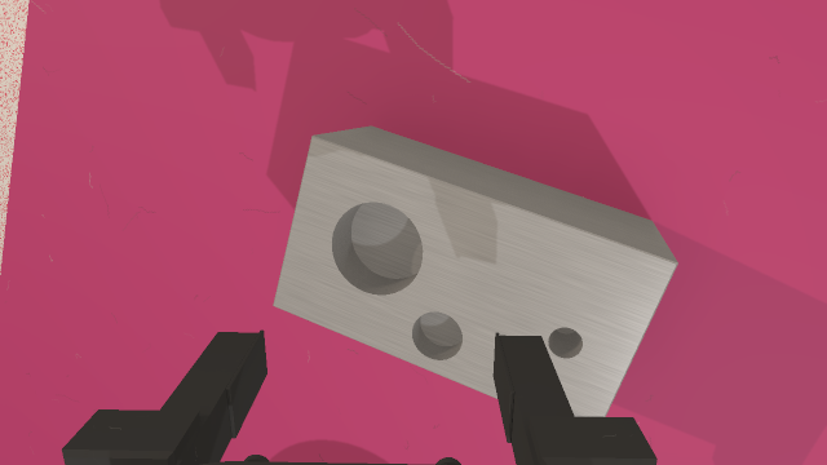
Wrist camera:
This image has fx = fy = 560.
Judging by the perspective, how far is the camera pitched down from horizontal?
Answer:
69 degrees
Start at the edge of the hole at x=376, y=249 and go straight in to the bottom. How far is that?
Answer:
19 mm
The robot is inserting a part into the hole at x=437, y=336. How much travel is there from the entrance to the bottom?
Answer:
12 mm
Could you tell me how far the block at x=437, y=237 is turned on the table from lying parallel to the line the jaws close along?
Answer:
16 degrees
